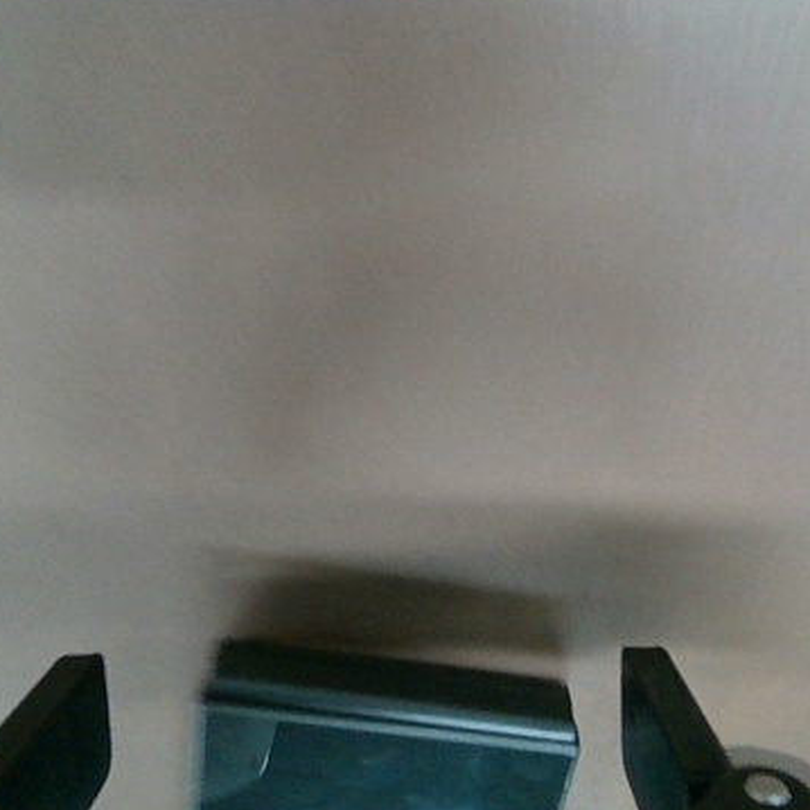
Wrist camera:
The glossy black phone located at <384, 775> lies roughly 0.02 metres from the fingertips.
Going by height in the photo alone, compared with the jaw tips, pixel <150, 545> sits higher.
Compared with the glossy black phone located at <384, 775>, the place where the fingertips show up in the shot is higher.
